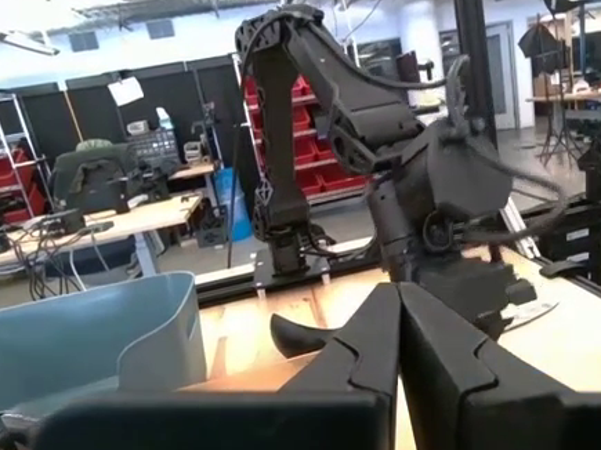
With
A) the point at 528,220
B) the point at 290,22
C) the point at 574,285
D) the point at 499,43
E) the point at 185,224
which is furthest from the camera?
the point at 499,43

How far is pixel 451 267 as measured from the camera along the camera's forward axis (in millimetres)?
320

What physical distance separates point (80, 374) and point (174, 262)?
3023mm

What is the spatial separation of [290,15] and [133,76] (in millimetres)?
4159

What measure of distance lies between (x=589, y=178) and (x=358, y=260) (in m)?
0.477

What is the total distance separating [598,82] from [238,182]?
11.539 feet

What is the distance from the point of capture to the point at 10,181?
4.018m

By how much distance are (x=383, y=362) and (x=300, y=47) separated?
44.3 cm

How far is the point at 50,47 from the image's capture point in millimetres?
4410

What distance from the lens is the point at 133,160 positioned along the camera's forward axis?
9.208 ft

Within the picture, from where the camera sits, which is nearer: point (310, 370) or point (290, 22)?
point (310, 370)

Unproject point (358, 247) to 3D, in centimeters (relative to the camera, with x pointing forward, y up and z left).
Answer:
(81.3, -4.2, -10.8)

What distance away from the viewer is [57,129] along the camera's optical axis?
4206mm

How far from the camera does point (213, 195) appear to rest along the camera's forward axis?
378.0 centimetres

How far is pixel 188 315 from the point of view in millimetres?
463

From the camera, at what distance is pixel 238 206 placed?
3.775 meters

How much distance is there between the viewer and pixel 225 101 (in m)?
4.262

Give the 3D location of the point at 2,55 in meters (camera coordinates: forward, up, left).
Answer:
(4.399, 1.528, 2.669)

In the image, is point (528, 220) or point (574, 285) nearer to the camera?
point (574, 285)

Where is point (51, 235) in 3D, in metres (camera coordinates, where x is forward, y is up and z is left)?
(2.119, -0.047, 1.087)

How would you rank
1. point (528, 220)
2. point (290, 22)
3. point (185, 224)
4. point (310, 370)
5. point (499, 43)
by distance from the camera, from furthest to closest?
point (499, 43) > point (185, 224) > point (528, 220) > point (290, 22) > point (310, 370)

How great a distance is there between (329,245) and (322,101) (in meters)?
0.482

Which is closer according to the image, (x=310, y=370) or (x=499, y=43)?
(x=310, y=370)
